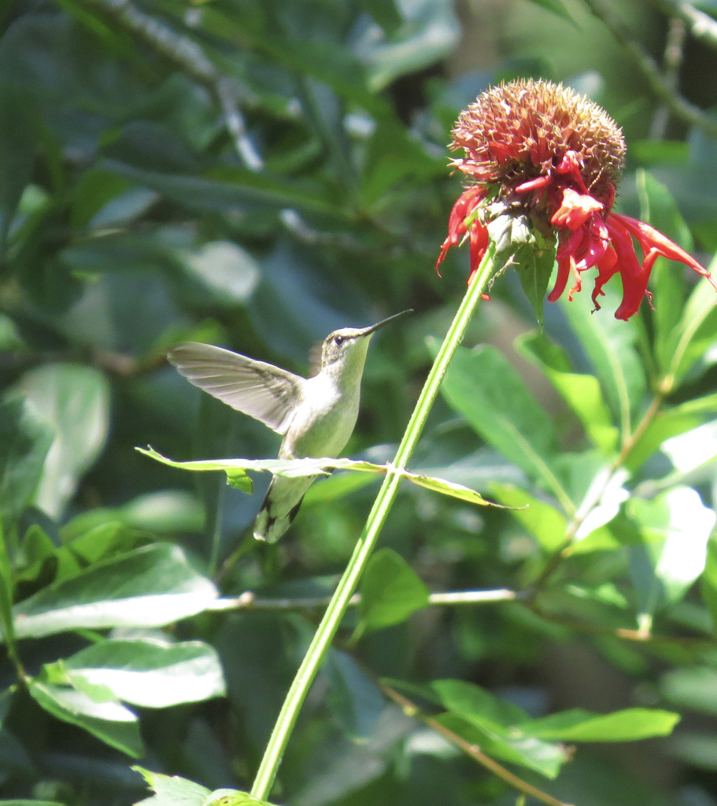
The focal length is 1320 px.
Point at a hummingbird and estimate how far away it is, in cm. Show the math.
Pixel: (287, 404)
Edges: (280, 368), (287, 528)
Size in the image = √((287 − 280)² + (528 − 368)²) = 160 px
True size ≈ 5.5 cm
Distance = focal length × true size ÷ size in the image = 1320 × 5.5 ÷ 160 = 45.4 cm
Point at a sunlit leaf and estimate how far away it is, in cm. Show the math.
Pixel: (118, 595)
Edges: (15, 615), (204, 577)
Size in the image = √((204 − 15)² + (615 − 577)²) = 193 px
True size ≈ 6.4 cm
Distance = focal length × true size ÷ size in the image = 1320 × 6.4 ÷ 193 = 43.8 cm
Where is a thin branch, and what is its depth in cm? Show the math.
Pixel: (352, 602)
Edges: (210, 604), (522, 597)
Size in the image = √((522 − 210)² + (604 − 597)²) = 312 px
True size ≈ 11.2 cm
Distance = focal length × true size ÷ size in the image = 1320 × 11.2 ÷ 312 = 47.4 cm
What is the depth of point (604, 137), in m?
0.393
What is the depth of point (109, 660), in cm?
42.5
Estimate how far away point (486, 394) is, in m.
0.500
